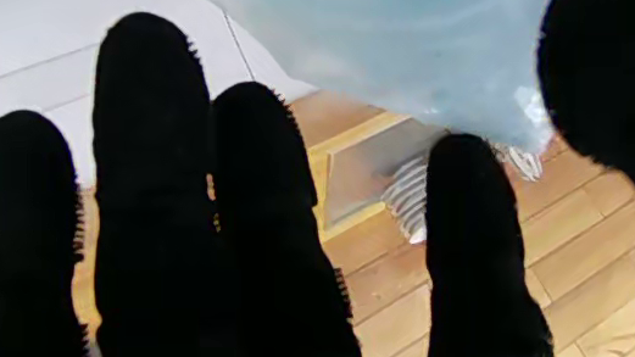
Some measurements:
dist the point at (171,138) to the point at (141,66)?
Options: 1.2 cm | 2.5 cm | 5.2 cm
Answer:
1.2 cm
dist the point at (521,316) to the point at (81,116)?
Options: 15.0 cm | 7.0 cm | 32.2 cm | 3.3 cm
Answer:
32.2 cm
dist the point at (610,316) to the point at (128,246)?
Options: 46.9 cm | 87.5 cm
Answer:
46.9 cm
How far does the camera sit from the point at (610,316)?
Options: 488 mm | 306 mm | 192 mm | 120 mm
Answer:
488 mm
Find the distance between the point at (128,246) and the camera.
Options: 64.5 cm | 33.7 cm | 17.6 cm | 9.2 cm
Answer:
9.2 cm
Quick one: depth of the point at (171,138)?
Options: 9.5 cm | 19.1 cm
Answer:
9.5 cm
